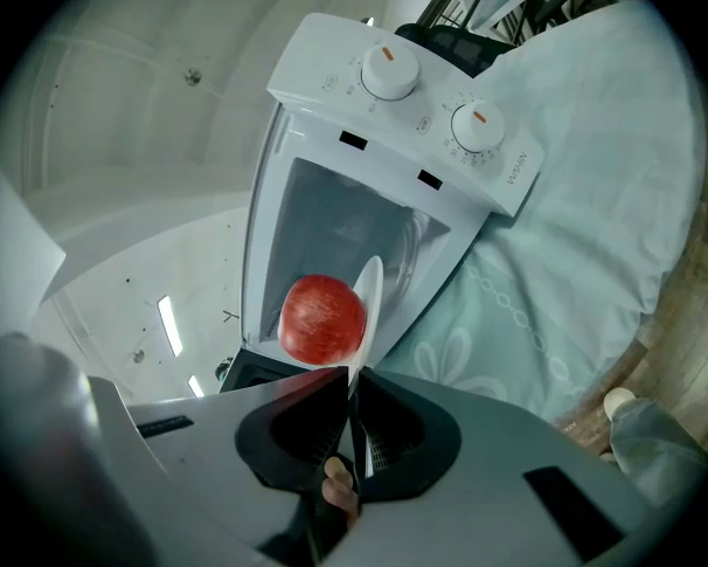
> What distance is the surface at x=248, y=341 from the camera at (cm)? Answer in JSON.
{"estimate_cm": 27.0}
> Give me the direct distance from the surface at x=356, y=233 to the round apple at x=324, y=319. (in cm) Answer in JSON.
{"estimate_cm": 33.4}
> From the camera's point of view, is the surface at x=348, y=355 more than 6 cm away? Answer in JSON.
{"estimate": true}
> What's the range from the camera to the round apple at x=324, y=319 (cm)? Answer in JSON.
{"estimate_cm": 14.2}
> distance from camera to the surface at x=356, y=233 (cm)? Answer in JSON.
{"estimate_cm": 43.6}
> whats closer to the camera the surface at x=416, y=187 or the surface at x=271, y=347
Answer in JSON.
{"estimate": "surface at x=416, y=187"}
> Please compute the straight-line distance between the surface at x=416, y=187 and the surface at x=348, y=355. (in cm) Answer in JSON.
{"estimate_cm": 16.8}
